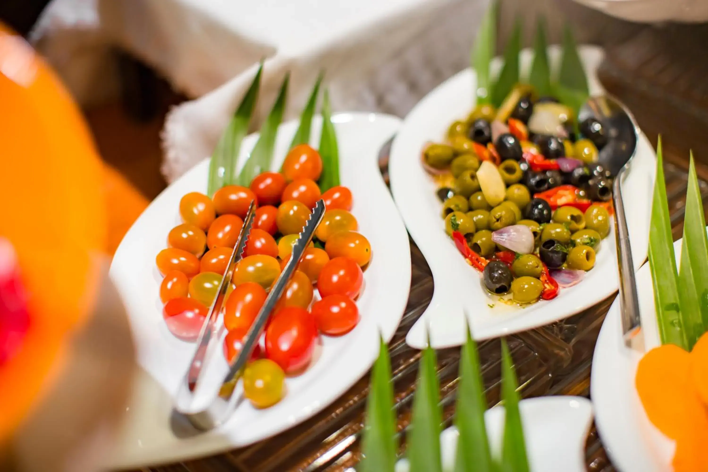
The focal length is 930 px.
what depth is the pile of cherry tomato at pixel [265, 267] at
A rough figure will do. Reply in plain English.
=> Maybe 76 cm.
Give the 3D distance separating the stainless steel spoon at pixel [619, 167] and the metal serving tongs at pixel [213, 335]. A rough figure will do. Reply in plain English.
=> About 42 cm apart.
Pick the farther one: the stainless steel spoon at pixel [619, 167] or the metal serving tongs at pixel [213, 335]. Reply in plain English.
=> the stainless steel spoon
